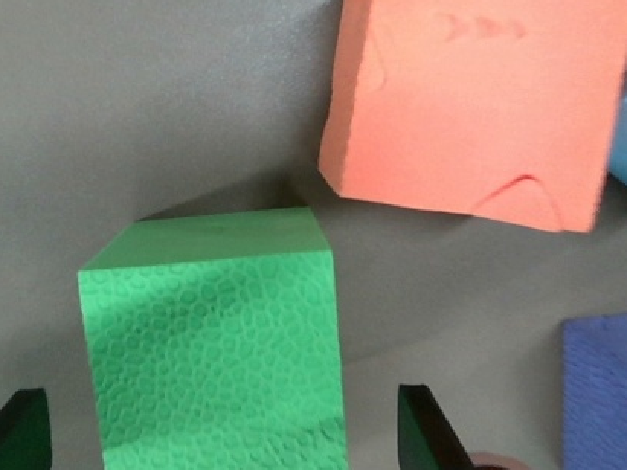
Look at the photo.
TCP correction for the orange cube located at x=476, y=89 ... 6.0 cm right, 8.4 cm up.
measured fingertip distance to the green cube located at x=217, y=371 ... 2.9 cm.
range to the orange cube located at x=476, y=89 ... 13.7 cm.
